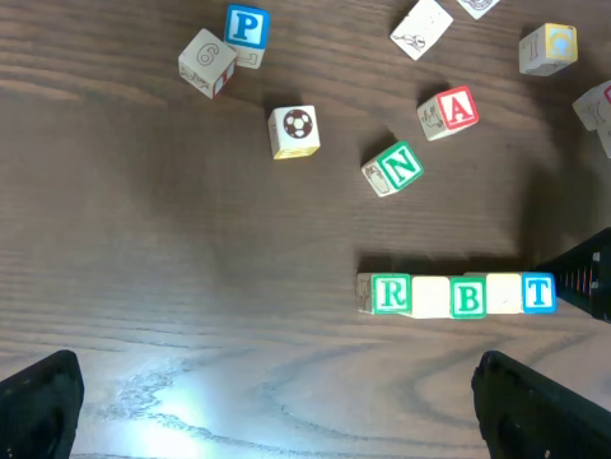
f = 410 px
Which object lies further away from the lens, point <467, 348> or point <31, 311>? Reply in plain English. Probably point <467, 348>.
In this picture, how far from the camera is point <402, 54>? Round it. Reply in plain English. Somewhere near 35 centimeters.
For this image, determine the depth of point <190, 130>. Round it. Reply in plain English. That's 31 centimeters.
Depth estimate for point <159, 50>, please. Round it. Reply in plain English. 31 centimeters.
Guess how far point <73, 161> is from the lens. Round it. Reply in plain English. Point <73, 161> sits about 29 centimeters away.
